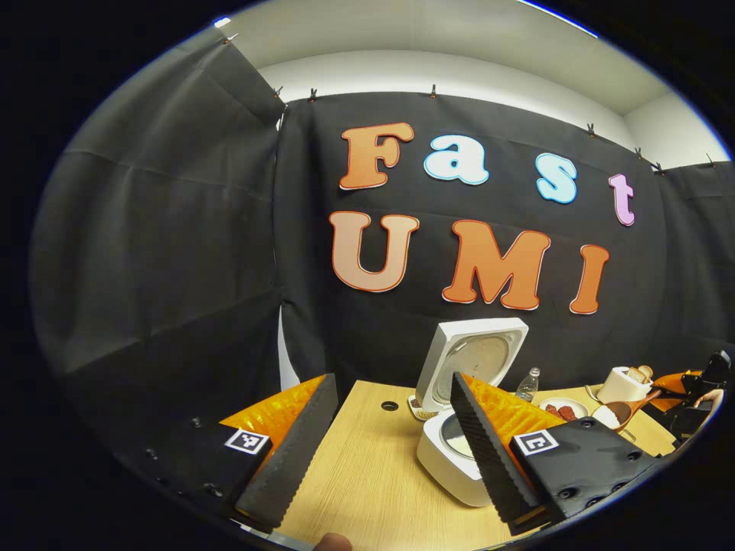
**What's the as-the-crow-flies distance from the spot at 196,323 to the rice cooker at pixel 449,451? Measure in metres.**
0.641

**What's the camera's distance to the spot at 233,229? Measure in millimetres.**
657

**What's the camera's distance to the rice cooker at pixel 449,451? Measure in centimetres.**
30.5

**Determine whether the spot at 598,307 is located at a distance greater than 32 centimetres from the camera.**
yes

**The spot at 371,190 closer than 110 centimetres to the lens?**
yes

